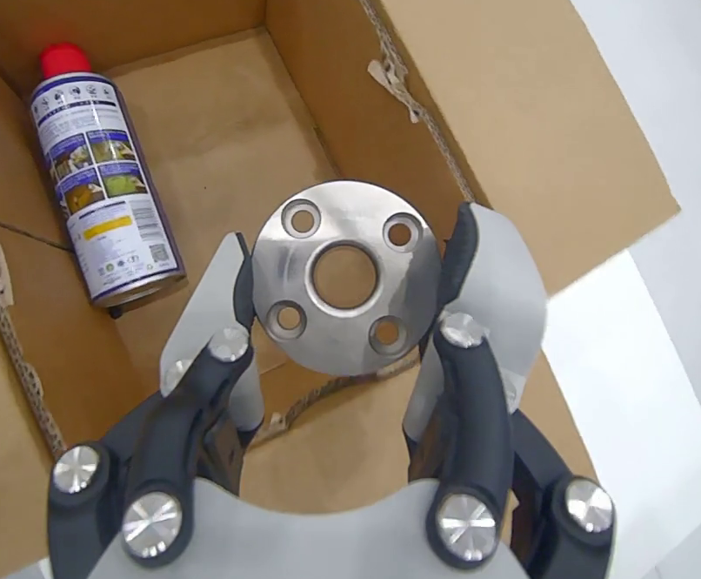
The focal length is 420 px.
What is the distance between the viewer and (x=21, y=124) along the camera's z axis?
275 mm

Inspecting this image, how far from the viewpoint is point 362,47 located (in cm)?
23.7

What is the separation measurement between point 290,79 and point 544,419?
1.081ft

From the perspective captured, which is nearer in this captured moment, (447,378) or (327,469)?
(447,378)

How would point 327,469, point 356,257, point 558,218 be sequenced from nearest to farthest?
point 356,257 < point 327,469 < point 558,218

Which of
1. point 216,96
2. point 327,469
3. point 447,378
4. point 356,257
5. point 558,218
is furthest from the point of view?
point 216,96

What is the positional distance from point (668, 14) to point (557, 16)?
1.816 m

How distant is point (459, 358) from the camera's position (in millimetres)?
84

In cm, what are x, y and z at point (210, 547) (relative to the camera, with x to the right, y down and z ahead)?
(-2.0, 3.6, 6.0)

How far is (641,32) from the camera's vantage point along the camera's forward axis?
4.454ft

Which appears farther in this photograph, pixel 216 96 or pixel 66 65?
pixel 216 96

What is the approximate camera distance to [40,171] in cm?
27.7

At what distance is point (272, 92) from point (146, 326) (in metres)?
0.226

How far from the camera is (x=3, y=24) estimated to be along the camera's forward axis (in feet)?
0.763

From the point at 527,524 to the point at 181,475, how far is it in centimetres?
6.1

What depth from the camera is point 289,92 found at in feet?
1.169

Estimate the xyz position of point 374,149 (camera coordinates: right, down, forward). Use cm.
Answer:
(1.7, -10.0, 28.7)

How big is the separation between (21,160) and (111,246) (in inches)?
3.34

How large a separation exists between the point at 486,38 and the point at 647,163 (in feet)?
0.404

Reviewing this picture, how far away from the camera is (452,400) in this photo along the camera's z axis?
0.081 m

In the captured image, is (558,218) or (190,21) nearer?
(558,218)

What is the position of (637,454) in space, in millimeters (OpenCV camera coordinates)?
(285, 164, 425)

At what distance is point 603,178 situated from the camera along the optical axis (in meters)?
0.234
